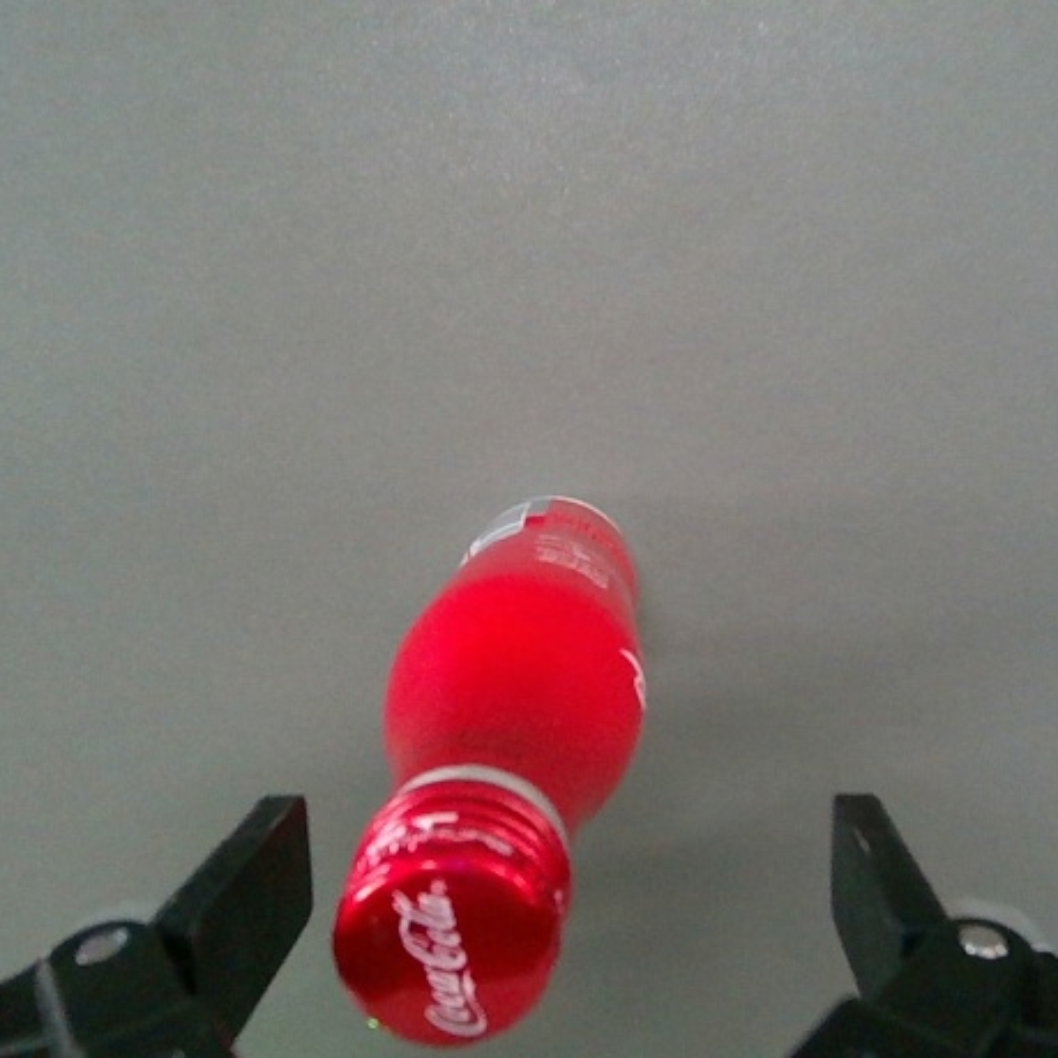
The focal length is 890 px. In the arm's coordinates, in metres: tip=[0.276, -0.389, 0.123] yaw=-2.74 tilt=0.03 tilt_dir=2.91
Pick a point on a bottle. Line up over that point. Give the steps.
Bottle: pixel (517, 694)
Going straight down, the gripper lands at: (561, 810)
Offset right in the picture ≈ -0.006 m
Offset up in the picture ≈ 0.027 m
Picture right, in the arm's axes = (cos(yaw), sin(yaw)) = (cos(-2.74), sin(-2.74)) = (-0.920, -0.391)
Picture up, in the arm's axes = (-sin(yaw), cos(yaw)) = (0.391, -0.920)
Move = offset right · picture right + offset up · picture up = -0.006 · (-0.920, -0.391) + 0.027 · (0.391, -0.920) = (0.016, -0.022) m
Target = tip + move = (0.276, -0.389) + (0.016, -0.022) = (0.292, -0.411) m
Length of the move = √(0.016² + (-0.022)²) = 0.027 m
Lined up before the move (within 0.02 m)? 0.027 ≥ 0.02, so no
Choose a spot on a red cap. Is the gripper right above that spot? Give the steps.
Red cap: pixel (455, 897)
Going straight down, the gripper lands at: (561, 810)
Offset right in the picture ≈ -0.008 m
Offset up in the picture ≈ 0.021 m (as if seen from straight overhead; perspective puts the point's pixel below the landing spot)
Picture right, in the arm's axes = (cos(yaw), sin(yaw)) = (cos(-2.74), sin(-2.74)) = (-0.920, -0.391)
Picture up, in the arm's axes = (-sin(yaw), cos(yaw)) = (0.391, -0.920)
Move = offset right · picture right + offset up · picture up = -0.008 · (-0.920, -0.391) + 0.021 · (0.391, -0.920) = (0.016, -0.016) m
Target = tip + move = (0.276, -0.389) + (0.016, -0.016) = (0.292, -0.405) m
Length of the move = √(0.016² + (-0.016)²) = 0.023 m
Lined up (within 0.02 m)? 0.023 ≥ 0.02, so no
